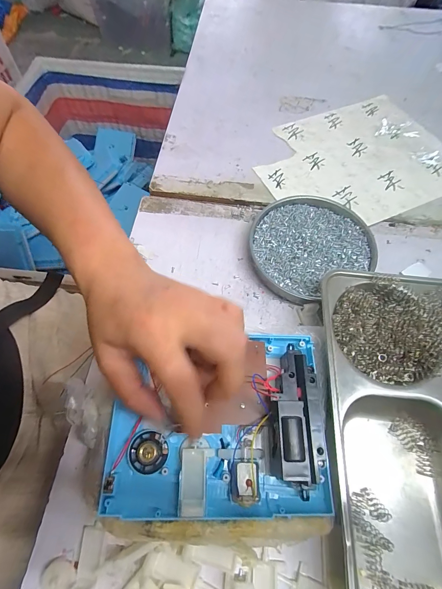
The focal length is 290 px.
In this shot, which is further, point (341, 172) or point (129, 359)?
point (341, 172)

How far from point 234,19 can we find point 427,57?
373mm

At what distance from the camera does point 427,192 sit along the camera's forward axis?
1.281 ft

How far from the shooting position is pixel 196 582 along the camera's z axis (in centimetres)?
21.2

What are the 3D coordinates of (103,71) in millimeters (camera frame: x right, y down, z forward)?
(-384, -726, 973)

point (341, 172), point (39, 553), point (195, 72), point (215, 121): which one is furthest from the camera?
point (195, 72)

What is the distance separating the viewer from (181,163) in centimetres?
40.5

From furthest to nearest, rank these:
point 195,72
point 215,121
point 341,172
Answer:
1. point 195,72
2. point 215,121
3. point 341,172

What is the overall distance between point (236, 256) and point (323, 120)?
0.941 ft

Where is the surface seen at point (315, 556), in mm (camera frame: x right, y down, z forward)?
(72, 201, 222)

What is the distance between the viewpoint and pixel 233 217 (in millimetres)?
377

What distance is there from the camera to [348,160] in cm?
42.1

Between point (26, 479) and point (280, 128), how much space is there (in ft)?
1.79

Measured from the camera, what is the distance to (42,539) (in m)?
0.22

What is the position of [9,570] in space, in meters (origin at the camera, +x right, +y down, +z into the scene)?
(-0.204, 0.267, 0.277)

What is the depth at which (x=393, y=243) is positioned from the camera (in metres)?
0.36

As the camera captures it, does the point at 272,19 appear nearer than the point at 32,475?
No

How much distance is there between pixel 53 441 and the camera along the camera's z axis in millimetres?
311

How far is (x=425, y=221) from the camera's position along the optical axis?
373 millimetres

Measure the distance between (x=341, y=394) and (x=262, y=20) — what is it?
702mm

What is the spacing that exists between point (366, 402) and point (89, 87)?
1259mm

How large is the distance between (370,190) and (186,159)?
247 millimetres
